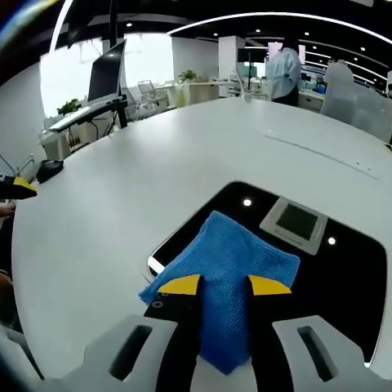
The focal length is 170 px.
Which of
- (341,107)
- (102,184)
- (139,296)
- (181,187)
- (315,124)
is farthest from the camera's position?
(341,107)

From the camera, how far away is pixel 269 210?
18.7 centimetres

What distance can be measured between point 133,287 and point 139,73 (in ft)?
18.612

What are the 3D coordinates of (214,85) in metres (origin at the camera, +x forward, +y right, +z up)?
(4.077, 0.433, 3.097)

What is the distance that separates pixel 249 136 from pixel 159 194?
26.7 cm

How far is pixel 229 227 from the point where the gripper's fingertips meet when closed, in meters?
0.036

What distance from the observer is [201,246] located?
5.35 inches

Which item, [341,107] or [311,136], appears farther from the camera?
[341,107]

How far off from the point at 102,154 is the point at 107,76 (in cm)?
42.3

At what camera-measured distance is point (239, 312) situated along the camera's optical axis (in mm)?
90

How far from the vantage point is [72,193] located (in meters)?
0.271

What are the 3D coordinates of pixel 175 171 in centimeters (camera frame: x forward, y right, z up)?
(28.2, -3.5, 4.1)

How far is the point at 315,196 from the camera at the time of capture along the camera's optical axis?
203 mm

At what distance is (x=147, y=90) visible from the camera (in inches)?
138.76

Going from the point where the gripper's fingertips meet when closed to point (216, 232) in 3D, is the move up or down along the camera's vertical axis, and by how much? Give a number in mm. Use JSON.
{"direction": "up", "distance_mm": 27}

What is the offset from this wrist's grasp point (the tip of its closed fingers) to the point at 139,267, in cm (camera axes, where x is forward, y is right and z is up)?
(2.8, -8.1, -1.1)

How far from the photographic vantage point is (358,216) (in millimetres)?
161

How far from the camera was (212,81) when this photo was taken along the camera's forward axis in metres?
4.069

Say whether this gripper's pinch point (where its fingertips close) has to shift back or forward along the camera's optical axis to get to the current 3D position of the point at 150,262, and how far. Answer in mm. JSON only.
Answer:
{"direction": "forward", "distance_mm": 27}

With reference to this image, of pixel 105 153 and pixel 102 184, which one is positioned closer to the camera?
pixel 102 184

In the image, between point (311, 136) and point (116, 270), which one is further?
point (311, 136)

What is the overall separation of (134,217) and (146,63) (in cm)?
577.2

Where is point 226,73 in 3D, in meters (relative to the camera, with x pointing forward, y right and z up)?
(5.208, 1.016, 4.648)

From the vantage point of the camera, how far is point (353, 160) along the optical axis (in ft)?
0.925

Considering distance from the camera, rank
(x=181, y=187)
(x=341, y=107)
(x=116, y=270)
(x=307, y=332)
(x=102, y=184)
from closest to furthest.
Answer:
(x=307, y=332) → (x=116, y=270) → (x=181, y=187) → (x=102, y=184) → (x=341, y=107)

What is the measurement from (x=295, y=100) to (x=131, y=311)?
8.889 ft

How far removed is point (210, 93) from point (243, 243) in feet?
15.993
